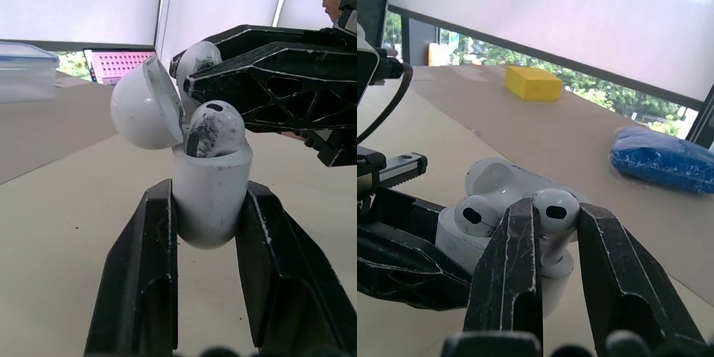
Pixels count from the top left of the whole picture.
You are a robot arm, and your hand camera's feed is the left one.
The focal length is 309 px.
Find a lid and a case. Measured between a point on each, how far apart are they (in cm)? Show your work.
Lid: pixel (147, 107), depth ≈ 6.6 cm
Case: pixel (211, 193), depth ≈ 7.3 cm
Gap in the image plane ≈ 2.4 cm
Depth gap = 7.3 - 6.6 = 0.7 cm
Straight-line distance = √(gap in the image plane² + depth gap²) = √(2.4² + 0.7²) = 2.5 cm
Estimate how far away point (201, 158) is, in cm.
7.2
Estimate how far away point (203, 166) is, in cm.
7.0
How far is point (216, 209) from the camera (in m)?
0.075
